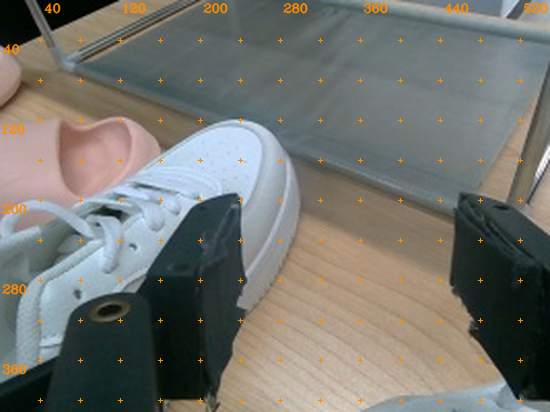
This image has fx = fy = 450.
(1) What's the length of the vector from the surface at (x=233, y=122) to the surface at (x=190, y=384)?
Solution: Around 22 centimetres
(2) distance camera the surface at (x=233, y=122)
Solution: Around 28 centimetres
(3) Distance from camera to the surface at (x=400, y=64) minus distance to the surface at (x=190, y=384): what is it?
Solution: Around 33 centimetres
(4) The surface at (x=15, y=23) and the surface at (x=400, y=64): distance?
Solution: Around 100 centimetres
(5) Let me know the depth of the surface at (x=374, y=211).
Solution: Around 29 centimetres
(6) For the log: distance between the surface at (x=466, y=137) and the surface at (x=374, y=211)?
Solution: Around 10 centimetres
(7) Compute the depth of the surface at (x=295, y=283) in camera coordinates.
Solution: Around 26 centimetres
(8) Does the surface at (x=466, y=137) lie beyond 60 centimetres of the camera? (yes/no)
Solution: No
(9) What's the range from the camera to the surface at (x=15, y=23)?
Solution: Around 106 centimetres
